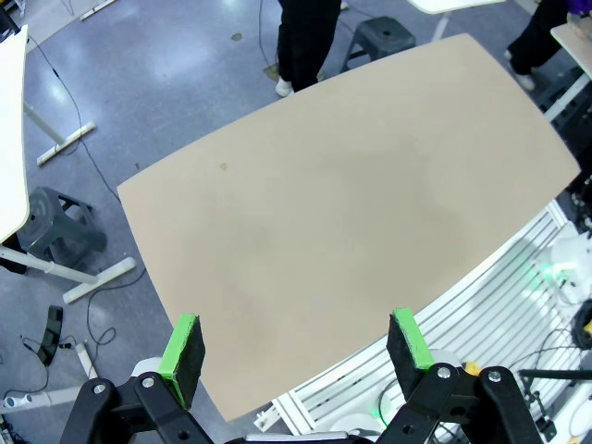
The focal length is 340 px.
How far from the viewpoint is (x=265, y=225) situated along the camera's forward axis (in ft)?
2.342

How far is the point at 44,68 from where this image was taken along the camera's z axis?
2.037 metres

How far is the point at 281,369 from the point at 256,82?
173.3 cm

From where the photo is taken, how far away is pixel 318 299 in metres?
0.667

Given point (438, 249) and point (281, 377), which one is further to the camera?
point (438, 249)

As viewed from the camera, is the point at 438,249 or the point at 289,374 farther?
the point at 438,249

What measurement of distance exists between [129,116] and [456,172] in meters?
1.891

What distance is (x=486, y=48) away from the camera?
6.656 ft

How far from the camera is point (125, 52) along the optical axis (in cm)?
203.7

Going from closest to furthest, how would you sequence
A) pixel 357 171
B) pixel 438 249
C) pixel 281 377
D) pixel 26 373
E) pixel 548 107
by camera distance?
pixel 281 377, pixel 438 249, pixel 357 171, pixel 26 373, pixel 548 107

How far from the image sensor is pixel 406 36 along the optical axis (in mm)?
1482

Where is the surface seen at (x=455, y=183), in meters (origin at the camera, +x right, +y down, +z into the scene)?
(0.386, -0.107, 0.742)

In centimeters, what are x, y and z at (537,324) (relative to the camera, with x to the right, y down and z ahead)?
(70.4, 27.9, 76.6)

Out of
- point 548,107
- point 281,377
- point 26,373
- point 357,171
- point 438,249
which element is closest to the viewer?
point 281,377

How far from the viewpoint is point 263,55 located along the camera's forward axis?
1967 mm

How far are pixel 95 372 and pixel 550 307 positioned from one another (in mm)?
1959

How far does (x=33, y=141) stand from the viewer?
1.826 meters

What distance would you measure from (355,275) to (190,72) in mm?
1857

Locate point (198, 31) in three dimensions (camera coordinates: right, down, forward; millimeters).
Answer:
(-700, -1418, 2073)

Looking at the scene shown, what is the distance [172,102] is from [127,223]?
792 mm

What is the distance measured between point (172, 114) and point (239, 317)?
1.587 m

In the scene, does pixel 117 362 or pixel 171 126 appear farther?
pixel 171 126

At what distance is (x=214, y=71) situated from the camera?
1936mm
